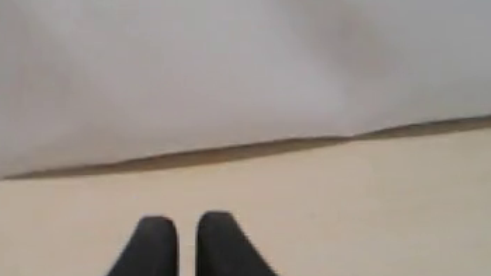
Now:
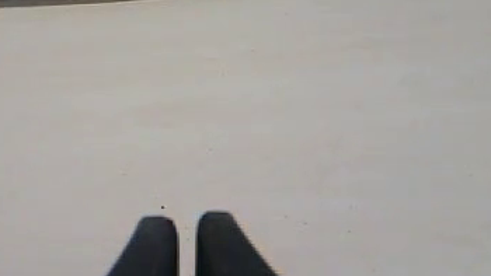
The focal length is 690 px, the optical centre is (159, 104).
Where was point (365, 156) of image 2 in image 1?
out of view
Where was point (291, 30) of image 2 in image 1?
[346, 192]
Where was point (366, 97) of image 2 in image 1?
[429, 261]
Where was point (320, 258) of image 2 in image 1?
out of view
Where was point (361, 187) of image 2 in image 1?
out of view
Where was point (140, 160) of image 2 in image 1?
out of view
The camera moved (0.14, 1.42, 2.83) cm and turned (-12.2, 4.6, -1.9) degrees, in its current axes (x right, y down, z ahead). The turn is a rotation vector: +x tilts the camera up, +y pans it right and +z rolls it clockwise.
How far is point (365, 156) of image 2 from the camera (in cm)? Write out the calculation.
Same point in image 1: out of view, so can't triangulate
Estimated depth ≈ 43.9 cm
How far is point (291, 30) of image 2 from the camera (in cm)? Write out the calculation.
Same point in image 1: (346, 192)
Lens distortion: small
Without the rotation = (346, 192) rotated by (12.2, -4.6, 1.9) degrees = (286, 49)
Parallax in y = 49 − 30 = 19 px
Pixels from centre = 49 − 104 = -55 px
Depth = (focal length × move down − pixels from centre × move ahead) / parallax = (690 × 1.42 − (-55) × 2.83) / 19 = (979.8 − (-155.65)) / 19 = 1135.45 / 19 = 59.8 cm
